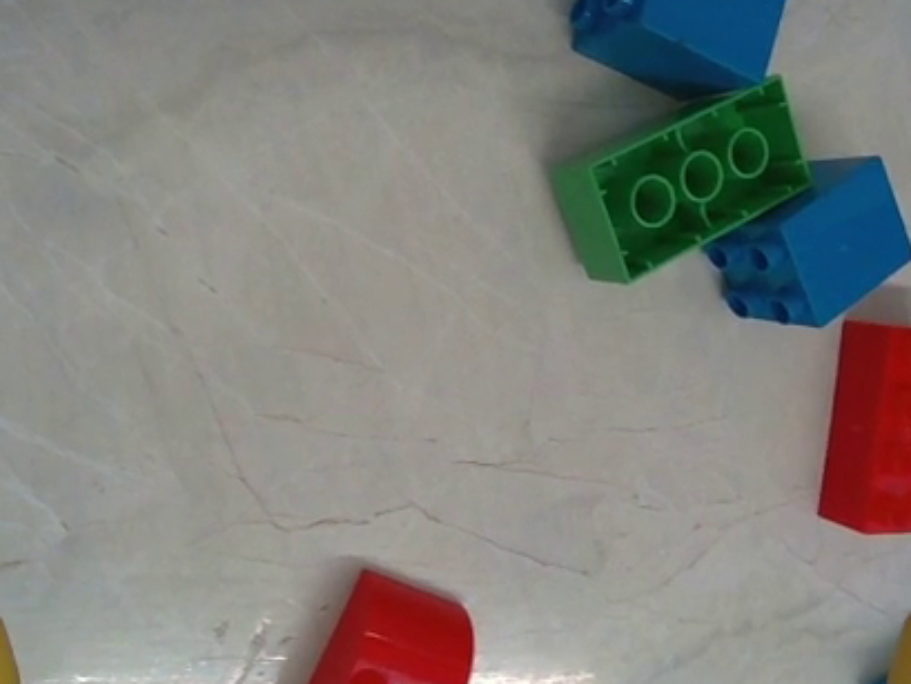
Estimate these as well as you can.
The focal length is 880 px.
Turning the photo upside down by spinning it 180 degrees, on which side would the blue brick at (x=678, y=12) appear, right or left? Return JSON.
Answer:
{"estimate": "left"}
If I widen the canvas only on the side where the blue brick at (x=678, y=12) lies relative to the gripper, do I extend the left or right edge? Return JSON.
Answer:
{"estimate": "right"}
